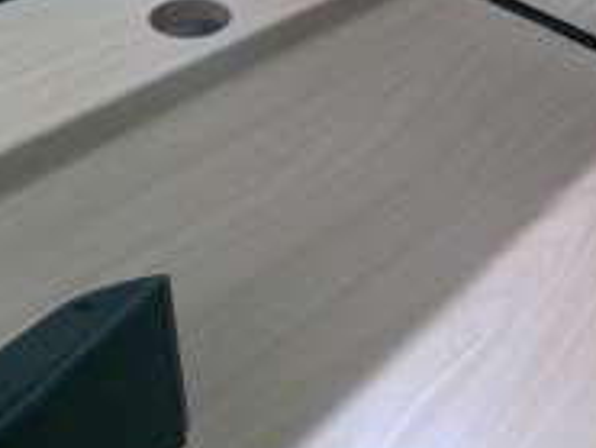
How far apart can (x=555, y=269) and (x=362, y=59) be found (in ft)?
0.574

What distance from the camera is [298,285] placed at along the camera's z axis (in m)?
0.283

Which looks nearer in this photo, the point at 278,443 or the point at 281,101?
the point at 278,443

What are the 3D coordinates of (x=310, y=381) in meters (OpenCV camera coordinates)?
(0.005, 0.056, 0.252)

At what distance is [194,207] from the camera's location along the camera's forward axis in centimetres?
31.8

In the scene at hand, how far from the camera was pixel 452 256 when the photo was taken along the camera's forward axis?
290 mm

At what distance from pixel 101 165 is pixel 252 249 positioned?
0.087 meters

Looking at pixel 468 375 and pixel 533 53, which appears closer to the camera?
pixel 468 375

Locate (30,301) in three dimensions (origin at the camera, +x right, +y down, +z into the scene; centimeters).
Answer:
(-9.7, 2.9, 28.7)

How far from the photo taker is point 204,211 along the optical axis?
315 mm

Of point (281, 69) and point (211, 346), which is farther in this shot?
point (281, 69)

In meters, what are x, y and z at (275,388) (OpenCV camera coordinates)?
(-0.007, 0.058, 0.251)

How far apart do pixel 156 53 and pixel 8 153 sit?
98 mm

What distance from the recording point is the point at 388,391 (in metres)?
0.247

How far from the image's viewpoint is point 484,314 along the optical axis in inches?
10.51

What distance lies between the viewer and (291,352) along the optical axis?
0.261 metres

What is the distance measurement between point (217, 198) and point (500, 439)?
161 millimetres

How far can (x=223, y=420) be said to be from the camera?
0.802 feet

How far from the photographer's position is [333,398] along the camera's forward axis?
0.809 ft

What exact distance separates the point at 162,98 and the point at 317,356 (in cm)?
17.5

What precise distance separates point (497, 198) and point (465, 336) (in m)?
0.082
